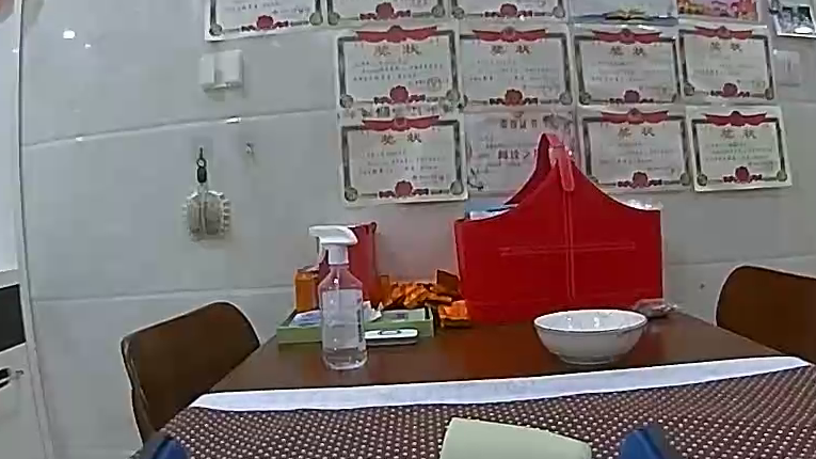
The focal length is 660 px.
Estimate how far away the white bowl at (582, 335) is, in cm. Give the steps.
Actual size ~ 14.9 cm
Edges: (539, 337), (640, 337)
Size in the image = 640 - 539 = 101 px
Depth = focal length * actual size / size in the image = 660 * 14.9 / 101 = 97.4 cm
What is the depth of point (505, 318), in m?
1.310
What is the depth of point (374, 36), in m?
1.447
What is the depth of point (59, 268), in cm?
150.0
